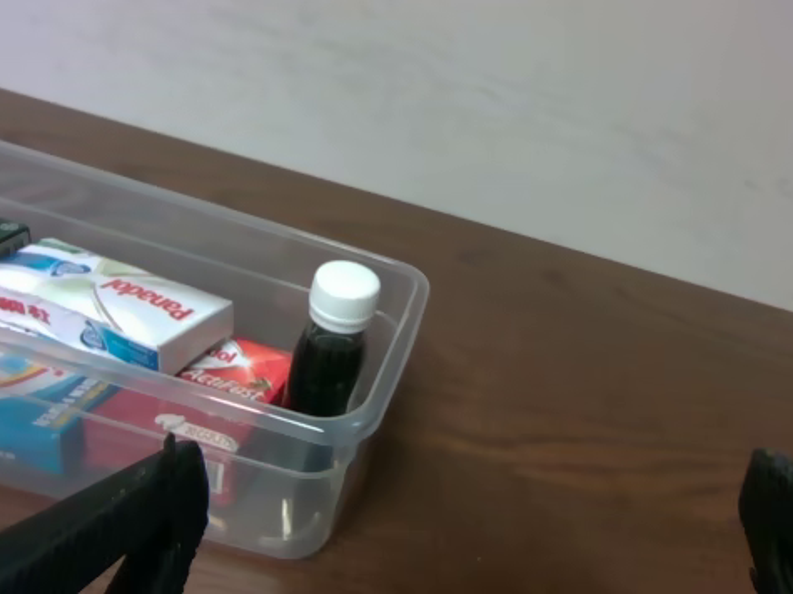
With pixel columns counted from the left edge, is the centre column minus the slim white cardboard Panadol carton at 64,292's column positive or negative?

positive

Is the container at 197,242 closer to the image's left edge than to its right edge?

yes

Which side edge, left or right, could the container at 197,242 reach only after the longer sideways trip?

right

